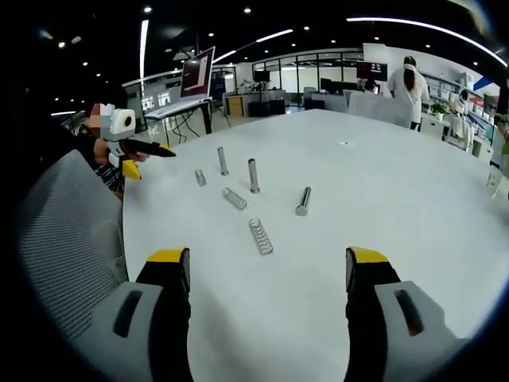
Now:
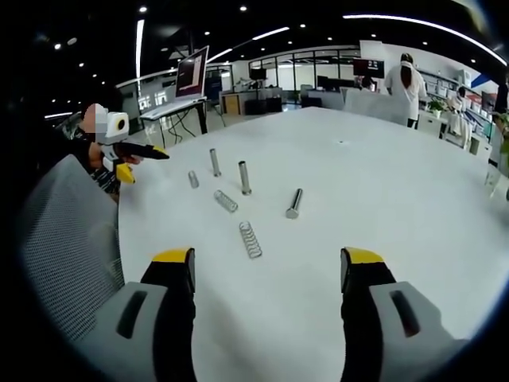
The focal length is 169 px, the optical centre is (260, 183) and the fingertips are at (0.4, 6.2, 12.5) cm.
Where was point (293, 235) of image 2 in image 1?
[303, 232]
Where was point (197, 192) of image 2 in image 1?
[204, 190]
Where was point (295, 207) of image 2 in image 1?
[304, 205]
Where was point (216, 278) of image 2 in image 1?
[215, 278]
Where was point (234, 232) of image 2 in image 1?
[243, 229]
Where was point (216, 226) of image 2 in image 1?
[225, 223]
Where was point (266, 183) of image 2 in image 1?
[274, 182]
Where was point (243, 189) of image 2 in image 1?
[252, 187]
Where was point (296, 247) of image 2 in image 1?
[306, 244]
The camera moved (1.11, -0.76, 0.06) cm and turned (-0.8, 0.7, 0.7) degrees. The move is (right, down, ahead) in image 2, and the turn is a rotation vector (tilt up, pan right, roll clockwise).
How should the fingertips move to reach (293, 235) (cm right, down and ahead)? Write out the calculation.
Match in image 1: (303, 232)
Lens distortion: small
Without the rotation = (303, 232) rotated by (0.8, -0.7, -0.7) degrees = (301, 229)
Disparity in x = 301 - 293 = 8 px, too small to triangulate
Estimated depth ≈ 21.4 cm
Right of the camera ≈ 4.4 cm
Down from the camera ≈ 6.8 cm
From the fingertips = (right, down, depth) - fingertips = (4.4, 6.8, 21.4) - (0.4, 6.2, 12.5) = (4.0, 0.6, 8.9) cm
Between the fingers? no
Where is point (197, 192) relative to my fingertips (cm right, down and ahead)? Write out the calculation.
Match in image 1: (204, 190)
Lens distortion: small
Without the rotation = (204, 190) rotated by (0.8, -0.7, -0.7) degrees = (202, 188)
Disparity in x = 202 - 197 = 5 px, too small to triangulate
Estimated depth ≈ 32.6 cm
Right of the camera ≈ -12.8 cm
Down from the camera ≈ 1.7 cm
From the fingertips = (right, down, depth) - fingertips = (-12.8, 1.7, 32.6) - (0.4, 6.2, 12.5) = (-13.2, -4.5, 20.1) cm
Between the fingers? no
